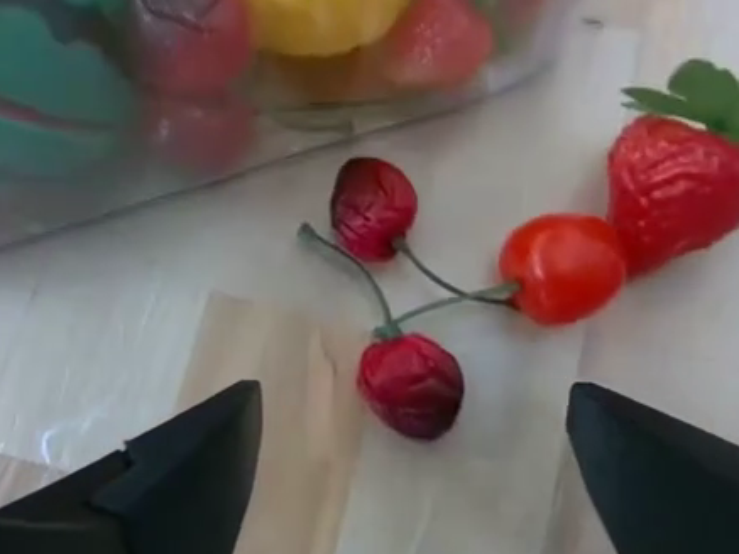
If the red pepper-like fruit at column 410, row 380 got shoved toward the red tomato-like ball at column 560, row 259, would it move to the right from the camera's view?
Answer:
yes
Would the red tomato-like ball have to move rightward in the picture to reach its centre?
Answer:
no
